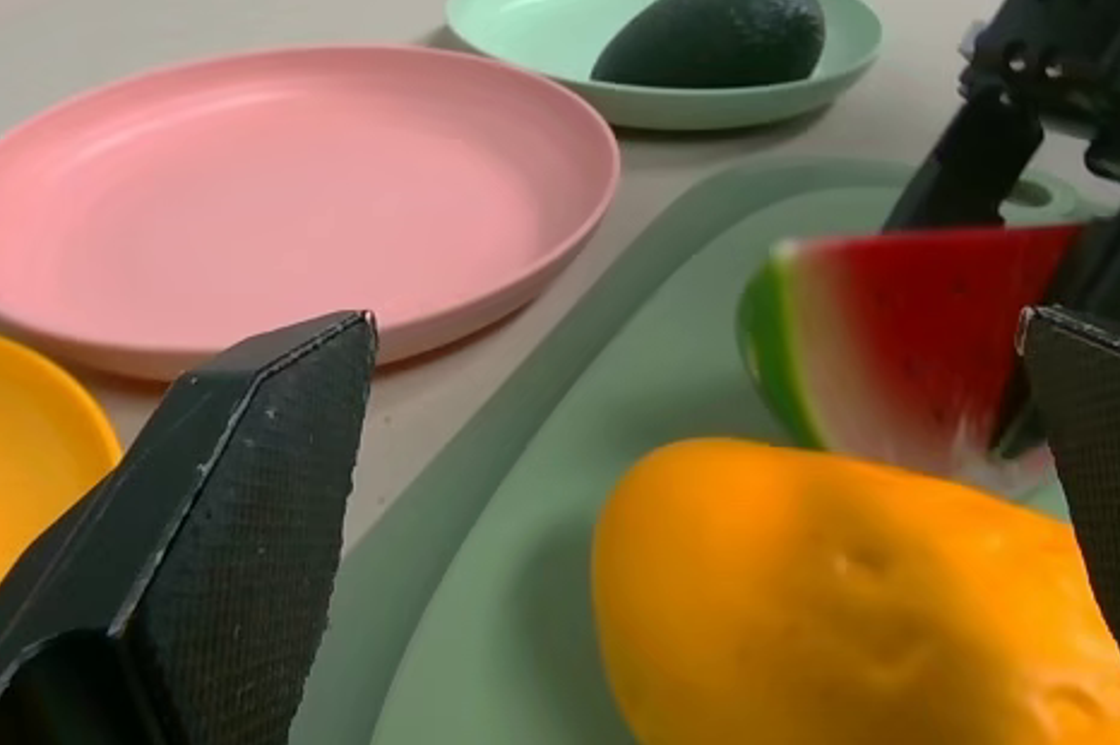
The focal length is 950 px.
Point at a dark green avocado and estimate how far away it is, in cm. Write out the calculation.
Position in the image: (736, 27)
Opposite edges: (618, 35), (822, 22)
Apparent span = sqrt((822 - 618)^2 + (35 - 22)^2) = 204 px
Real span ≈ 8.0 cm
Distance from the camera = focal length * real span / apparent span = 950 * 8.0 / 204 = 37.3 cm
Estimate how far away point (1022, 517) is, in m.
0.13
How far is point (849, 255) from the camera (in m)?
0.18
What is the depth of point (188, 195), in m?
0.31
